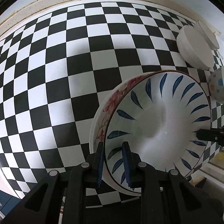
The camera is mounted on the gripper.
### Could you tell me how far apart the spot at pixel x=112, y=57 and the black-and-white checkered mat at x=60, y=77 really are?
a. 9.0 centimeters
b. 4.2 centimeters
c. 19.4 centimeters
a

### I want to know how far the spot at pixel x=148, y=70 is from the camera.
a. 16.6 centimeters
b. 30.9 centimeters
a

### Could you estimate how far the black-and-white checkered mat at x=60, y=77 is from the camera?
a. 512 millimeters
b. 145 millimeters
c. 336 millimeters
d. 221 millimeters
b

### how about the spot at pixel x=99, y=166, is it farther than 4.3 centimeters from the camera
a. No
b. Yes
b

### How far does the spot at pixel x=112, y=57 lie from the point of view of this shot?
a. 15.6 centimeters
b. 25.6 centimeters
a

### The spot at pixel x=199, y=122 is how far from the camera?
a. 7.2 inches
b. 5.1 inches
b

